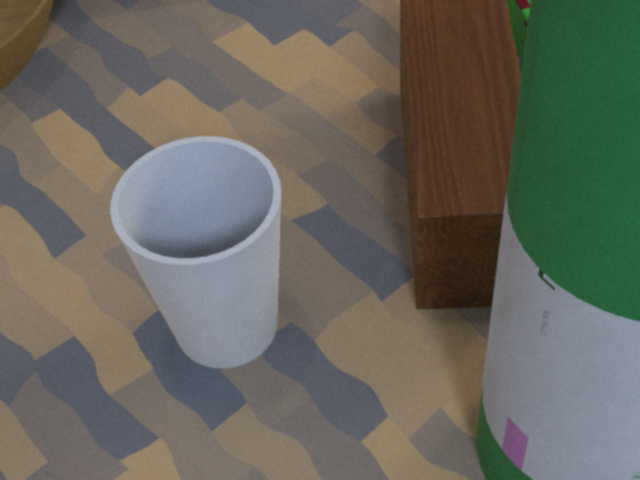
> Find the depth of the block at column 457, row 143. I need it in millimeters.
436
> Find the depth of the cup at column 204, row 219. I need it in millimeters.
444
> Find the depth of the spot at pixel column 210, row 168. I need it in millimeters.
424
> Find the depth of the spot at pixel column 229, row 208. I need it in millimeters.
439
> Find the depth of the spot at pixel column 435, row 285. I need it in millimeters.
448
> Find the depth of the spot at pixel column 363, row 372. I need it in millimeters.
443
